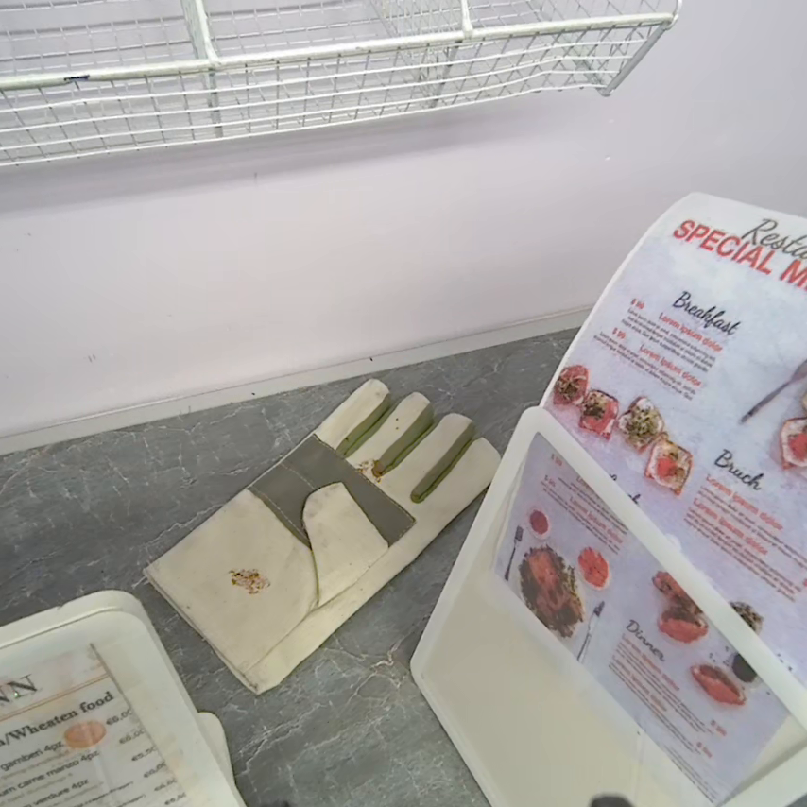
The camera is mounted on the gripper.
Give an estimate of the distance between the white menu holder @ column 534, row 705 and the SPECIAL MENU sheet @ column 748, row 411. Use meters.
0.172 m
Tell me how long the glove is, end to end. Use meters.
0.246 m
